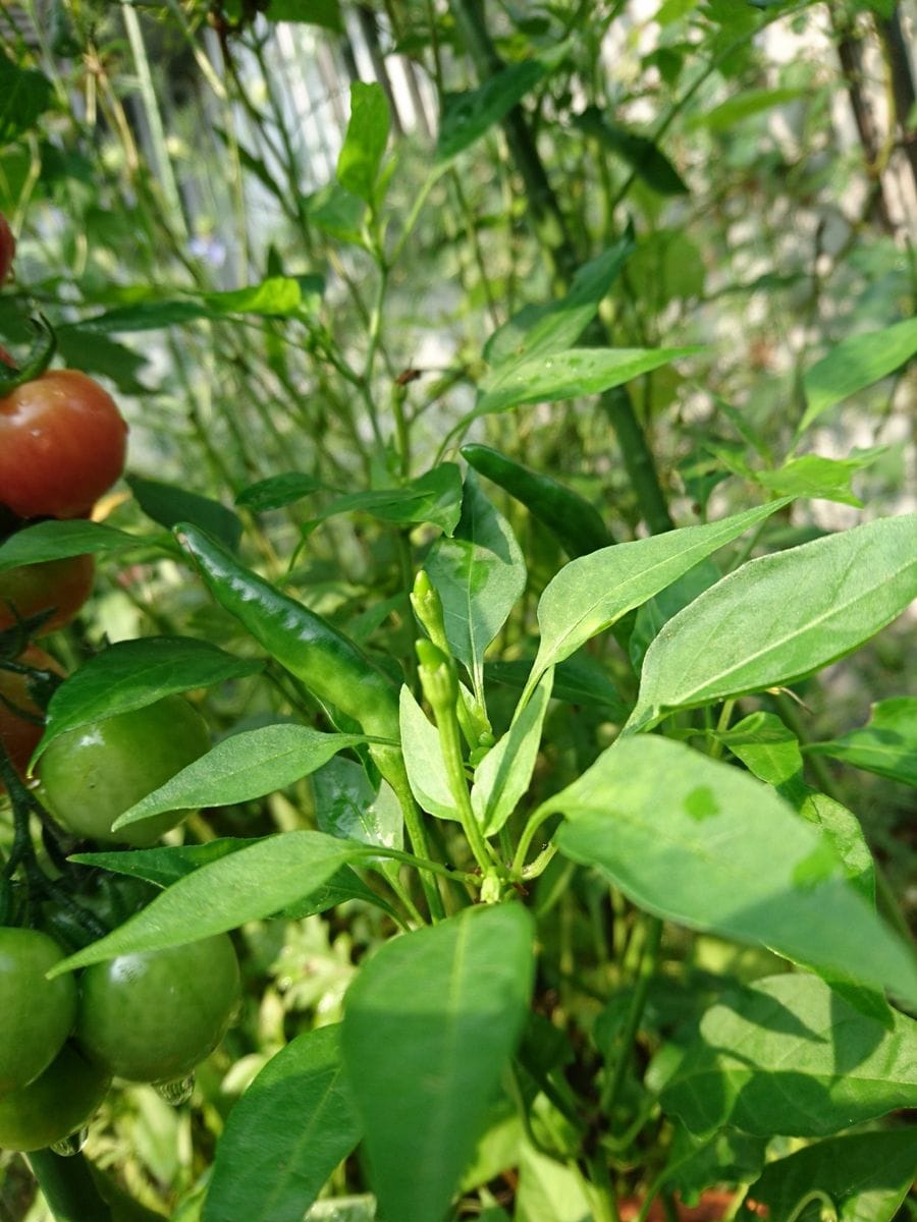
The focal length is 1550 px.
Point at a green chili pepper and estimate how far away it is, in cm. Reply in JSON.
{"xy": [314, 662], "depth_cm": 32.7}
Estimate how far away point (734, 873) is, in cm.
22.9
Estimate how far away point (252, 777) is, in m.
0.292
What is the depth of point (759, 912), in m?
0.224
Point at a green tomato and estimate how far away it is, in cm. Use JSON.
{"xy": [121, 769], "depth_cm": 35.6}
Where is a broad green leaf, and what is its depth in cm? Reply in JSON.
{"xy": [228, 894], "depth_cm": 26.1}
